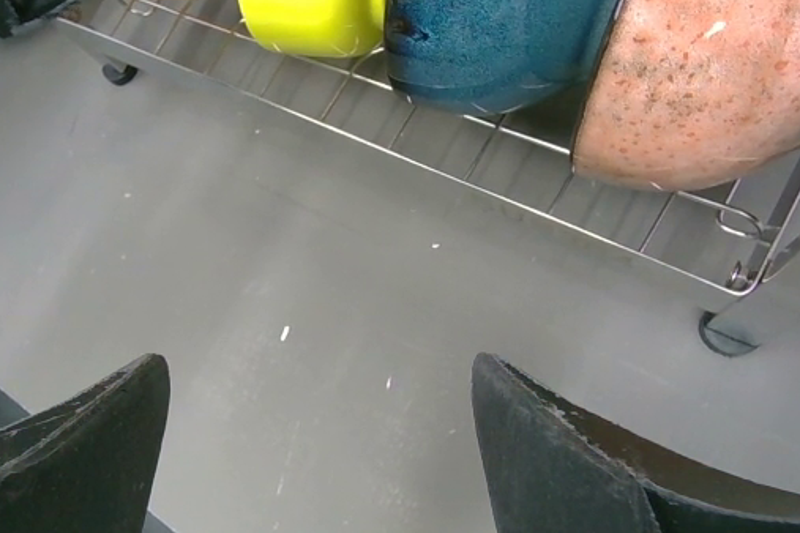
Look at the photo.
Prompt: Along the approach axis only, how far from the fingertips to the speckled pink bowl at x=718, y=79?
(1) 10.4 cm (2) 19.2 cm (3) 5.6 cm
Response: 3

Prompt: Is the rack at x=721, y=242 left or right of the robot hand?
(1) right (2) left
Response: 1

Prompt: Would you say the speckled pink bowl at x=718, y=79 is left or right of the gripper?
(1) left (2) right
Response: 2

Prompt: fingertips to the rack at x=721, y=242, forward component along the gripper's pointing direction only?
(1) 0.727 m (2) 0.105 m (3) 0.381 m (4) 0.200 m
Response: 2

